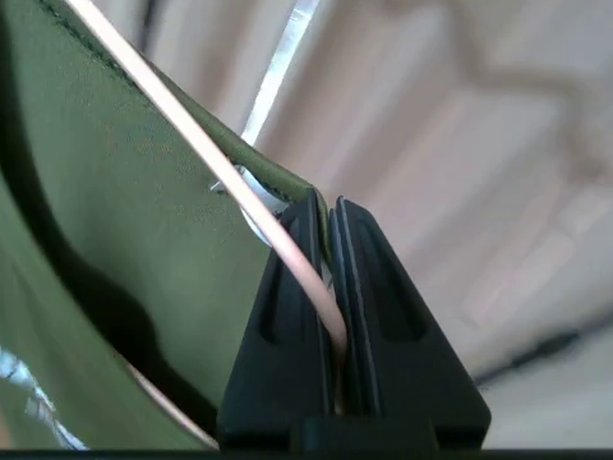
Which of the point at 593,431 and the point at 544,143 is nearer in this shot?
the point at 544,143

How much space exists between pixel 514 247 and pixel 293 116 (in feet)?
1.520

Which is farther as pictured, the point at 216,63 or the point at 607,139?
the point at 216,63

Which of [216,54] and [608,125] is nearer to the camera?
[608,125]

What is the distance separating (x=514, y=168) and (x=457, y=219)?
131mm

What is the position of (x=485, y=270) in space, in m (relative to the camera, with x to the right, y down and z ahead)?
(0.330, 0.075, 0.774)

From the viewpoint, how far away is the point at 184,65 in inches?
33.06

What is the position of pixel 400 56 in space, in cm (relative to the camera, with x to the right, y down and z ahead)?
(14.5, -26.8, 64.7)

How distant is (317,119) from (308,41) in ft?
0.451

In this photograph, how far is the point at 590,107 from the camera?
0.566 metres

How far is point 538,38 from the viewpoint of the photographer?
1.771 feet

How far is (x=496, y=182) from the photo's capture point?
681 millimetres

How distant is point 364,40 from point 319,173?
272mm

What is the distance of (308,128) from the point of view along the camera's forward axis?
2.620 ft

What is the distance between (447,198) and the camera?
0.736m

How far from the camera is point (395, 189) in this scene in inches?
30.55

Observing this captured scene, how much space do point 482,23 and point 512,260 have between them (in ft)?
1.296

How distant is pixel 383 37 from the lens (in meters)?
0.642

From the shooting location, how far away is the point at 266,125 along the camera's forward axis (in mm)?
843

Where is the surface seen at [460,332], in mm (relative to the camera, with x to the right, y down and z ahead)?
(323, 217, 880)

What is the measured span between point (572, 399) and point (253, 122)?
0.858 meters
